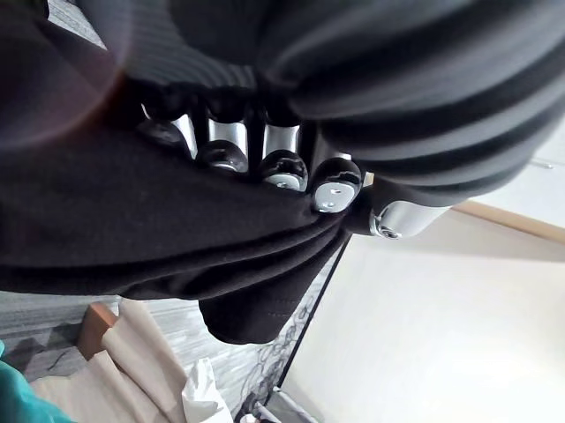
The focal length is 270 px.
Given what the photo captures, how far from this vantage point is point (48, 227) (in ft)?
0.232

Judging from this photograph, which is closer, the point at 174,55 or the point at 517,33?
the point at 517,33

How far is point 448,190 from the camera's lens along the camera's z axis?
0.077 m

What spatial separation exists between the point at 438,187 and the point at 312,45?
0.177ft

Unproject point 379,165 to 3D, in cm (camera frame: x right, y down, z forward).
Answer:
(2.5, -1.5, 7.3)

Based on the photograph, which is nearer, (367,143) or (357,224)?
(367,143)

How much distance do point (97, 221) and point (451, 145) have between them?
94 millimetres

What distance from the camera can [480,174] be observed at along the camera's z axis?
64 millimetres

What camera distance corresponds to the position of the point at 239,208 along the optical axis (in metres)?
0.087

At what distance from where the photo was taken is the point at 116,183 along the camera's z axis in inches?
2.93

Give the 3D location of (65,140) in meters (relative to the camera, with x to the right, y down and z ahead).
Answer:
(-0.056, -0.020, 0.067)

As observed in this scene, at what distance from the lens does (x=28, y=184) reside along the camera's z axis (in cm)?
6.7

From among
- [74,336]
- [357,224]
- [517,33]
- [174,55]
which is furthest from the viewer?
[74,336]

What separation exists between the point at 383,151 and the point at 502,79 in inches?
0.98

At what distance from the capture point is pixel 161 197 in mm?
80

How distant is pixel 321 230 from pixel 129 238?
65 mm

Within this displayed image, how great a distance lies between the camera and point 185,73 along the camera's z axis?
67mm

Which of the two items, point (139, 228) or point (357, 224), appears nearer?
point (139, 228)

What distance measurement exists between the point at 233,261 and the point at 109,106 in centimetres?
5.7

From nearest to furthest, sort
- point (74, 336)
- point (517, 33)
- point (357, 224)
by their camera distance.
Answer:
point (517, 33), point (357, 224), point (74, 336)

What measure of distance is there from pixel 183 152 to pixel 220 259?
3.6 centimetres

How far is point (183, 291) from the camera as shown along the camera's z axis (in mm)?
100

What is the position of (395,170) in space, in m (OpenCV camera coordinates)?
(0.028, -0.013, 0.070)
